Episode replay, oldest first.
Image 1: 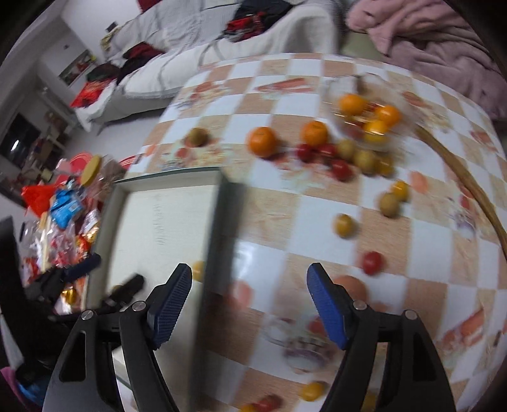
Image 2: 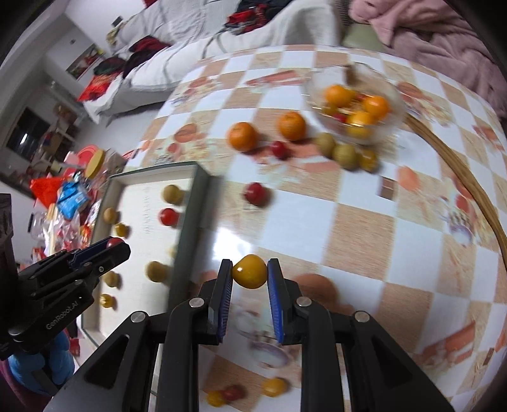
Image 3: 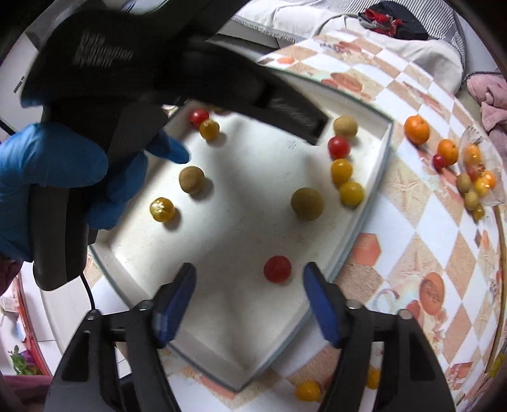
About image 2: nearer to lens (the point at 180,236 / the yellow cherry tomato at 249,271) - the yellow cherry tomato at 249,271
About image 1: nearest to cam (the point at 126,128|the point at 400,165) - the point at 400,165
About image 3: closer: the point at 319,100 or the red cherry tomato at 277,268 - the red cherry tomato at 277,268
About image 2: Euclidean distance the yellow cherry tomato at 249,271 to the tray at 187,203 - 12.2 cm
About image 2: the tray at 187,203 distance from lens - 20.0 cm
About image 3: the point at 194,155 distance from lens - 19.7 cm
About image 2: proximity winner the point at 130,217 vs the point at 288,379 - the point at 288,379
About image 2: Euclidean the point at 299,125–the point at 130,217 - 27.9 cm
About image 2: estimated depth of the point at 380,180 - 17.1 cm
